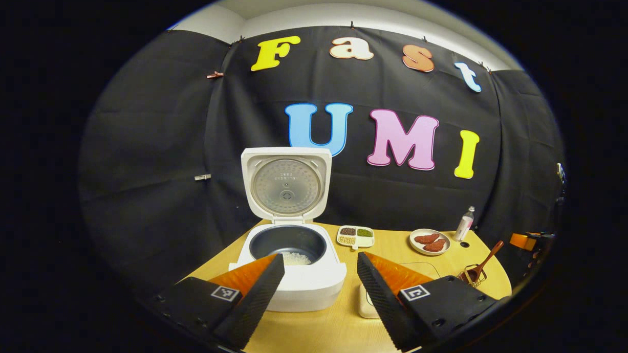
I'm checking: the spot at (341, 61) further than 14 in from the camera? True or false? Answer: True
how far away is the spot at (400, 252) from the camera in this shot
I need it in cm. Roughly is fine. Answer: 52 cm
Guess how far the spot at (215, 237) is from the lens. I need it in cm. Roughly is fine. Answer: 86 cm
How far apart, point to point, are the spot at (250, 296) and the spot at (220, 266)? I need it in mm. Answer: 508 mm
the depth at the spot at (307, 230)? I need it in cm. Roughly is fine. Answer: 46 cm
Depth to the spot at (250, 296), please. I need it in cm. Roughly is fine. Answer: 6 cm
